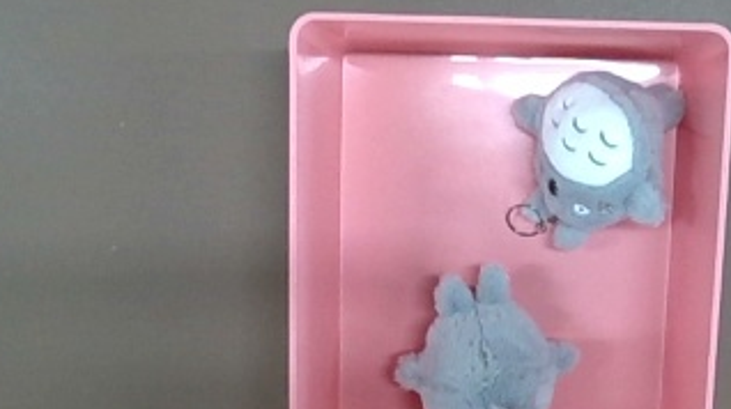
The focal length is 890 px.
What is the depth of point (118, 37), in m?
0.578
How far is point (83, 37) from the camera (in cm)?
57.9
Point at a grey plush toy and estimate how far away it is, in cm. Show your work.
Location: (483, 373)
Opposite edges: (433, 327), (551, 398)
Size in the image = √((551 − 433)² + (398 − 327)²) = 138 px
True size ≈ 8.5 cm
Depth = focal length × true size ÷ size in the image = 890 × 8.5 ÷ 138 = 54.8 cm
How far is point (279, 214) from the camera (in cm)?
59.2
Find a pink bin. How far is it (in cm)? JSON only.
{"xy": [412, 159], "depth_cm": 58.5}
